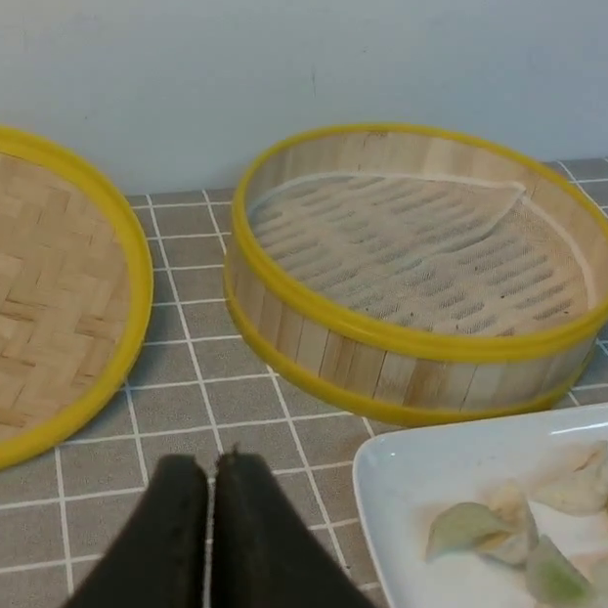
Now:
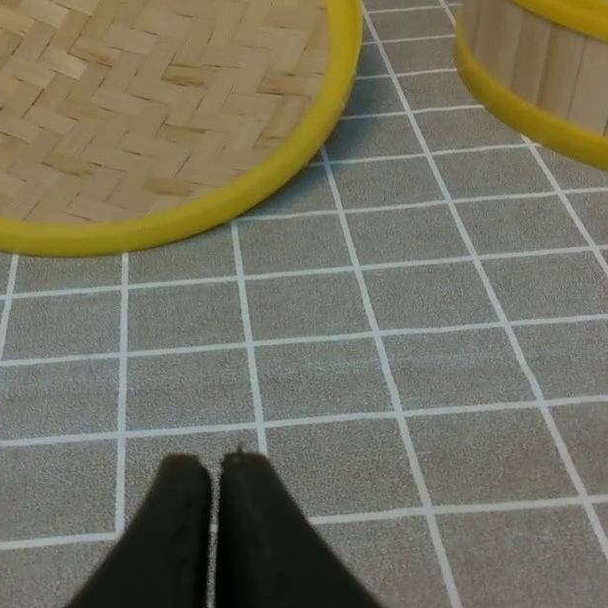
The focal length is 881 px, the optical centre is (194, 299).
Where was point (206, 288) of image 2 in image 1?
[36, 510]
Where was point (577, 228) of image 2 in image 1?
[298, 451]
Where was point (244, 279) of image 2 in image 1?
[65, 500]
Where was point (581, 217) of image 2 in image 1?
[301, 441]
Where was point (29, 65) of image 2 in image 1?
out of view
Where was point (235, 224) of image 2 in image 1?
[57, 448]
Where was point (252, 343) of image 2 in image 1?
[70, 560]
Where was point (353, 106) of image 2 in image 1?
[148, 335]
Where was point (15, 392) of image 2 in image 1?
out of view
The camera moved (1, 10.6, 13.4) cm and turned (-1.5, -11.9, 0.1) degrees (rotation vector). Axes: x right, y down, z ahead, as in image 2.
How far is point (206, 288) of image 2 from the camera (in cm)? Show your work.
Same point in image 1: (36, 510)
Lens distortion: small
Without the rotation = (36, 510) rotated by (1.5, 11.9, -0.1) degrees = (221, 483)
Disparity in y = 483 - 288 = 195 px
Pixels from centre = 483 - 299 = 184 px
Depth = (focal length * move down - pixels from centre * move ahead) / disparity = (881 * 10.6 - 184 * 13.4) / 195 = (9338.6 - 2465.6) / 195 = 6873 / 195 = 35.2 cm
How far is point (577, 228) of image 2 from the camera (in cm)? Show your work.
Same point in image 1: (298, 451)
Lens distortion: small
Without the rotation = (298, 451) rotated by (1.5, 11.9, -0.1) degrees = (490, 434)
Disparity in y = 434 - 228 = 206 px
Pixels from centre = 434 - 299 = 135 px
Depth = (focal length * move down - pixels from centre * move ahead) / disparity = (881 * 10.6 - 135 * 13.4) / 206 = (9338.6 - 1809) / 206 = 7529.6 / 206 = 36.6 cm
